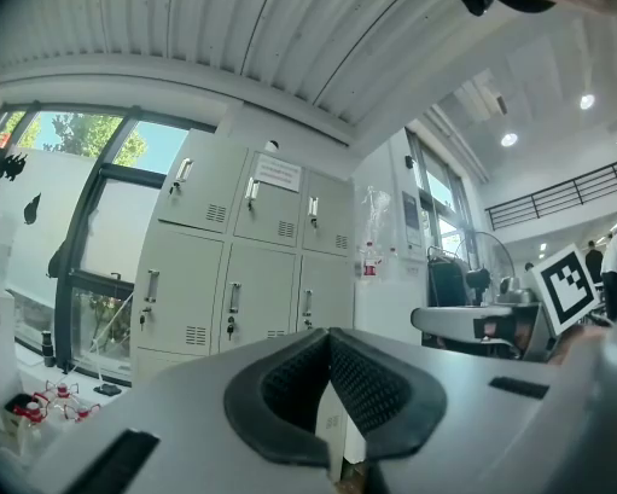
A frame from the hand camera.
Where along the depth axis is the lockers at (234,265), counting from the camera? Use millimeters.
668mm
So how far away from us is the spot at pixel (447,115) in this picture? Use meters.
3.080m
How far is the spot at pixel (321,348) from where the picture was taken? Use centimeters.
9.8cm
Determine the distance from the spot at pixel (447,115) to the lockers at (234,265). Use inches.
214.0in
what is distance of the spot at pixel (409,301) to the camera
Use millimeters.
970mm
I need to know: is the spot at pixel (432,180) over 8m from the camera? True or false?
false
